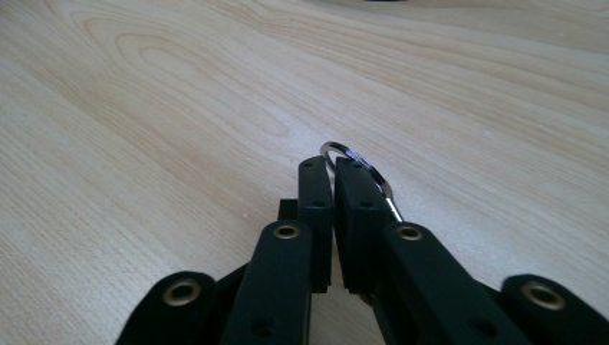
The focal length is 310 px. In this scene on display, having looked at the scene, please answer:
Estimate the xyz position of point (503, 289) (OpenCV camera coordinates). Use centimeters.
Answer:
(3.8, 2.2, 5.8)

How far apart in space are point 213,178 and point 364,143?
0.066 m

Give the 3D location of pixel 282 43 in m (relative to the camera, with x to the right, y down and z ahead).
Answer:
(-0.012, -0.069, 0.167)

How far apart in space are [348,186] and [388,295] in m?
0.030

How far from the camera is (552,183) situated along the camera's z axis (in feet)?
0.396

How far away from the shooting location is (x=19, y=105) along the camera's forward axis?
16.0 cm

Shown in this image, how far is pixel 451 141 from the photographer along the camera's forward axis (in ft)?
0.435

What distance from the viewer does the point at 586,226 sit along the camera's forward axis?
0.113 metres

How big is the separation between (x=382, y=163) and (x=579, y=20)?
135 millimetres

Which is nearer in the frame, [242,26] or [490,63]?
[490,63]

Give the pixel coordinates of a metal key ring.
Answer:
[359, 158]

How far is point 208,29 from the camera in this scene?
177 mm

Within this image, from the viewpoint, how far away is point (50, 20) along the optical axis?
0.191 metres

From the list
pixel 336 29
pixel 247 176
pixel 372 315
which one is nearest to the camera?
pixel 372 315

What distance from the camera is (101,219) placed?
0.415 ft

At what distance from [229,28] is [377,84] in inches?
3.57

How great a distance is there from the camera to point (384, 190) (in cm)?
12.4

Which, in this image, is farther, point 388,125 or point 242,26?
point 242,26
